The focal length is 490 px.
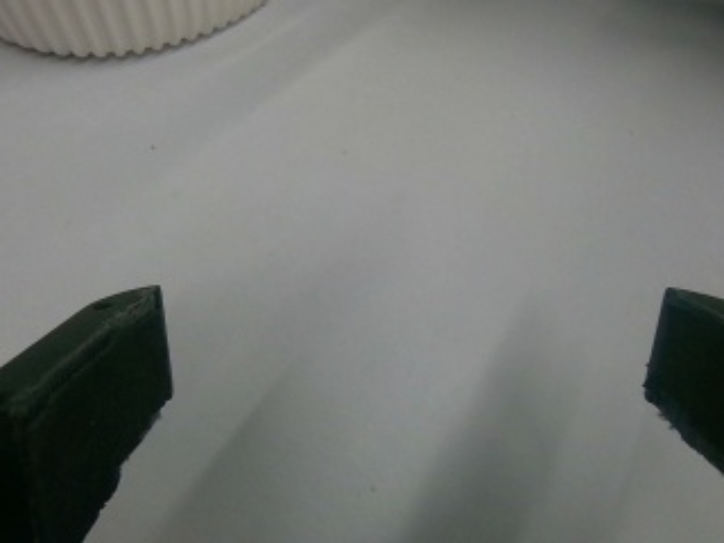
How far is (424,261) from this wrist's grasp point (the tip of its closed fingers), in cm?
4.3

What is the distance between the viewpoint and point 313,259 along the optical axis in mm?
151

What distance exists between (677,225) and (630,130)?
5.2 centimetres

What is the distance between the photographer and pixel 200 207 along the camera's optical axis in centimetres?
15.8

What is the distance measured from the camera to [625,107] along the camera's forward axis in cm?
21.3

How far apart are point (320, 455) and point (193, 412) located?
33 millimetres

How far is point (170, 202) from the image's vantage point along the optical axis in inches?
6.23

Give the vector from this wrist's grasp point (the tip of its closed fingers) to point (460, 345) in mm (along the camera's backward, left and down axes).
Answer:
(-25, -18, 13)

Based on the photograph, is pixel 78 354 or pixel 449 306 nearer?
pixel 78 354

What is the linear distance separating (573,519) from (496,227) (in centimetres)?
8.9

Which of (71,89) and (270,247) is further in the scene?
(71,89)

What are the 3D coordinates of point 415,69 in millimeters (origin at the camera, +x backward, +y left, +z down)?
(-214, -23, -89)

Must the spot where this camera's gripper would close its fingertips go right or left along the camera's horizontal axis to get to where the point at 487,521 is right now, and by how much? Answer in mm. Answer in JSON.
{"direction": "right", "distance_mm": 19}

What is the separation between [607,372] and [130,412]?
4.79 inches

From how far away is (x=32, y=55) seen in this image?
7.67 inches

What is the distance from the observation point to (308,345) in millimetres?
134

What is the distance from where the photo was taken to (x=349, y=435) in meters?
0.12

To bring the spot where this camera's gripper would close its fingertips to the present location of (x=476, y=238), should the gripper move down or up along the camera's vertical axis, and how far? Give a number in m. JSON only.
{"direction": "up", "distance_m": 0.018}

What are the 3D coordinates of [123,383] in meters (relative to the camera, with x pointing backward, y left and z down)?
(-0.076, 0.037, 0.017)

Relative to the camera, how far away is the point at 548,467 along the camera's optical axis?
4.75 inches

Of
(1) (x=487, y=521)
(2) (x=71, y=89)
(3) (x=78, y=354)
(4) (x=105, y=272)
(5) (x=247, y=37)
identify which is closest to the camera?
(3) (x=78, y=354)

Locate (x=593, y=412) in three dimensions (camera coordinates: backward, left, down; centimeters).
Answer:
(-13.0, -6.2, 3.8)

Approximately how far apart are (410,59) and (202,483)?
18.7 cm

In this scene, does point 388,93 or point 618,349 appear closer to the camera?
point 618,349

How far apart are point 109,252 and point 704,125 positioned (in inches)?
9.42

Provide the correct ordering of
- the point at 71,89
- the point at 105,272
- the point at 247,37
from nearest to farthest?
the point at 105,272 < the point at 71,89 < the point at 247,37

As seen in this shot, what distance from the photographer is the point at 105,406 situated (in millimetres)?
71
